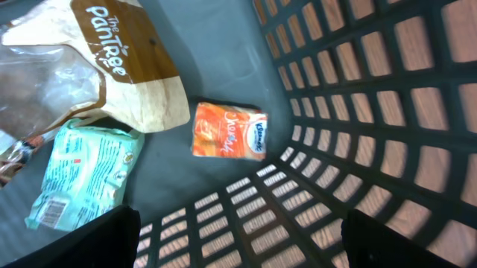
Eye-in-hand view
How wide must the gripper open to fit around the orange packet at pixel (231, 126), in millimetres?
50 millimetres
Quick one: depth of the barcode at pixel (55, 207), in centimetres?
22.1 centimetres
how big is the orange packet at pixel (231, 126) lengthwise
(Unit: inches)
2.8 inches
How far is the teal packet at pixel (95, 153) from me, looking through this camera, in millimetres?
217 millimetres
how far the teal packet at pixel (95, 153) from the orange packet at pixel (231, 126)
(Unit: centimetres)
12.7 centimetres
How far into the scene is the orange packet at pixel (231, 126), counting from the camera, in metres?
0.238 metres
